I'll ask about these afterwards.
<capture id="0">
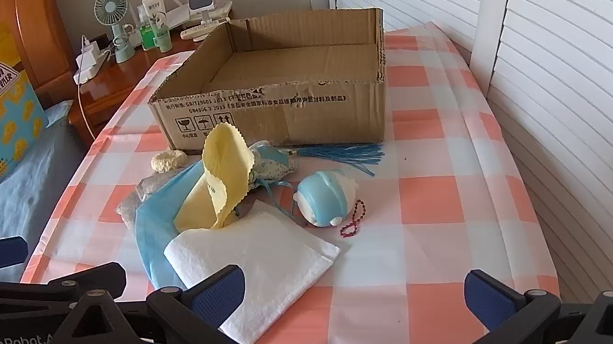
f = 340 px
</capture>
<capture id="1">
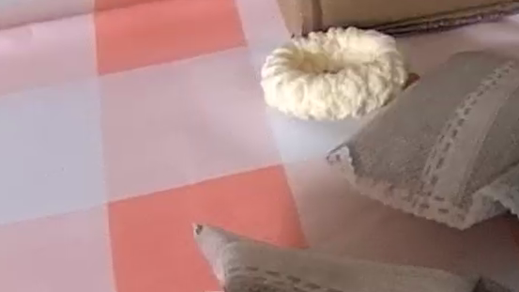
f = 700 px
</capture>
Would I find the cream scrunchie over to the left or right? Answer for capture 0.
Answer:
left
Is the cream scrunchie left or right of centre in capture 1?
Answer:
right
